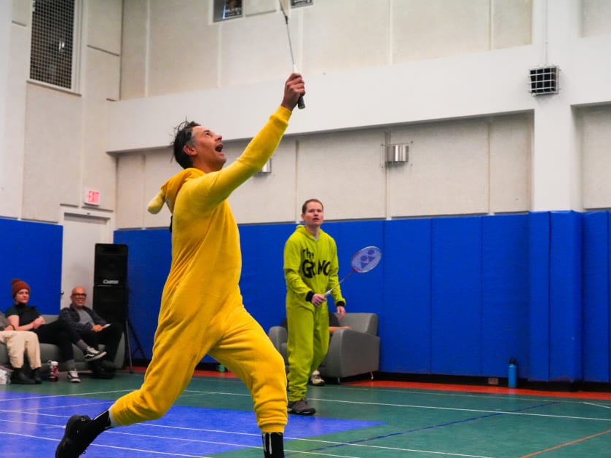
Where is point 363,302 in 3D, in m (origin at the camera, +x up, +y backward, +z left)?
(-1.15, -13.07, -0.90)

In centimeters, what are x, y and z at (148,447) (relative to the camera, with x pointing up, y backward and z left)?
(-151, -575, 109)

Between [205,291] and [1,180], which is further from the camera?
[1,180]

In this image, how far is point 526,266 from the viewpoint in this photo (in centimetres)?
1178

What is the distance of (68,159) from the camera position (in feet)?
49.1

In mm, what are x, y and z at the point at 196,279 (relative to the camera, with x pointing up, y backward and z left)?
(-255, -4162, 543)

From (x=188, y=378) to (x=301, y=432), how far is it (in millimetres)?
2513

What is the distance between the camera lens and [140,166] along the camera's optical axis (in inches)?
615

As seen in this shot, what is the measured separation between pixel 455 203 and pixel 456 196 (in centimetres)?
11

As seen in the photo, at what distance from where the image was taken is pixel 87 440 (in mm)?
4520

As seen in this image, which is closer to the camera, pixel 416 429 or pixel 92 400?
pixel 416 429

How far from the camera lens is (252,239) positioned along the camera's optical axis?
1416cm

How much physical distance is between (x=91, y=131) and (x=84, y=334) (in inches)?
185

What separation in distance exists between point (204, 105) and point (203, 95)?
6.6 inches

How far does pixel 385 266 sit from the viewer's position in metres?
12.9

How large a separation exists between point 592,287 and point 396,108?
3.86 metres

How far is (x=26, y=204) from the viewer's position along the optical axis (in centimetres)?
1424

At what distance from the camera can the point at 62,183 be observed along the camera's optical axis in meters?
14.9

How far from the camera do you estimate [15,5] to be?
14.1 meters

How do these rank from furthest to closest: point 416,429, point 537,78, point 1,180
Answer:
point 1,180, point 537,78, point 416,429

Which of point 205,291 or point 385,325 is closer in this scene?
point 205,291

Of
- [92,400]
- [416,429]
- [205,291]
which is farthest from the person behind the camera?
[92,400]

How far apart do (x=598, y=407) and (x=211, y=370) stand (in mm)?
7172
